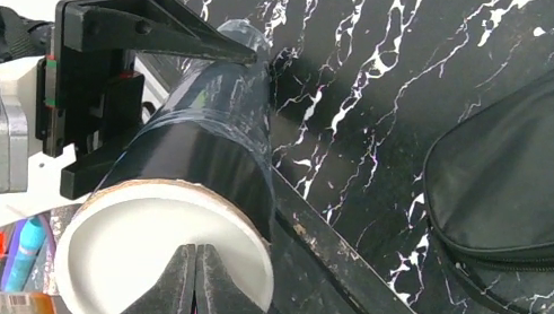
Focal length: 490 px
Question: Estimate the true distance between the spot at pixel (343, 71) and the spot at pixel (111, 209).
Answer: ~340 mm

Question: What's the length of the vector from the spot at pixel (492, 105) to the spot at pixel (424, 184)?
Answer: ~65 mm

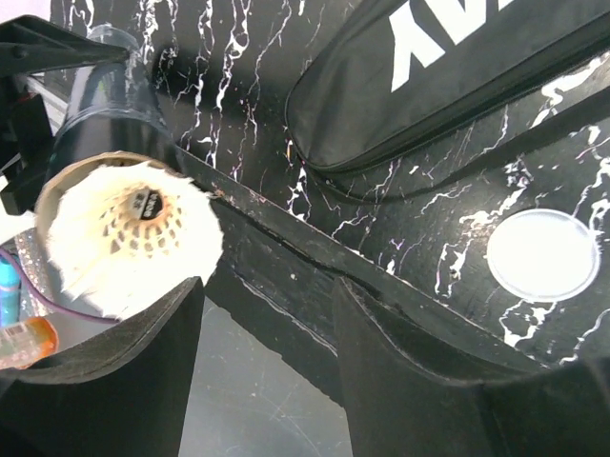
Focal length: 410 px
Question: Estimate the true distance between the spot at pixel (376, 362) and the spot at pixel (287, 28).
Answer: ~365 mm

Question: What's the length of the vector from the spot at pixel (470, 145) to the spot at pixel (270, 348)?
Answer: ~293 mm

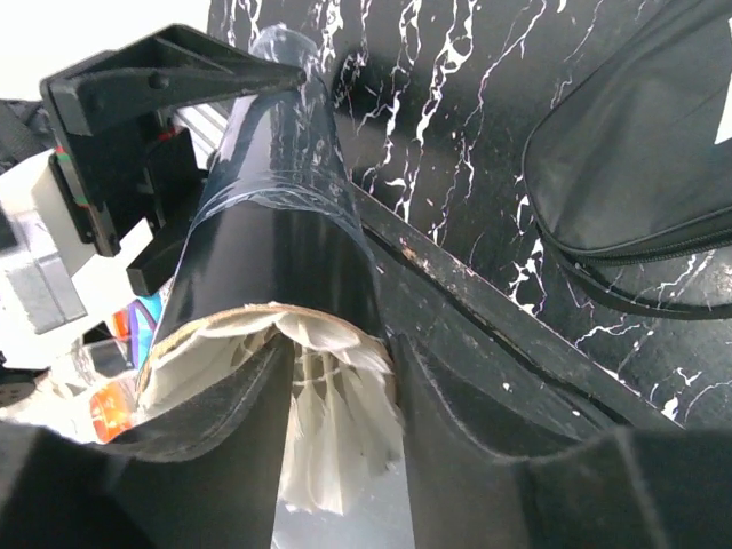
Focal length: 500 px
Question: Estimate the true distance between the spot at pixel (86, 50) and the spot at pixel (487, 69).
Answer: ~515 mm

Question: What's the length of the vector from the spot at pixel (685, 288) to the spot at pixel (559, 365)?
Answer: ~95 mm

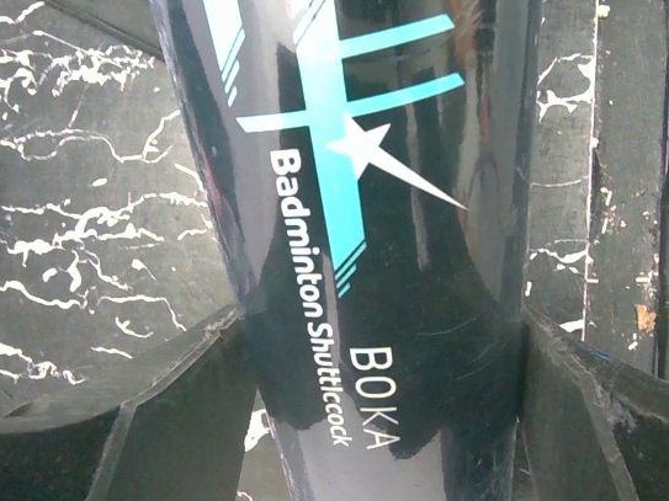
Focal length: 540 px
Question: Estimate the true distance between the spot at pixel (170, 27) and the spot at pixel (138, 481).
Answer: ~67 mm

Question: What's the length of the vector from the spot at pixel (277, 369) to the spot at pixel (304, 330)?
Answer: ~15 mm

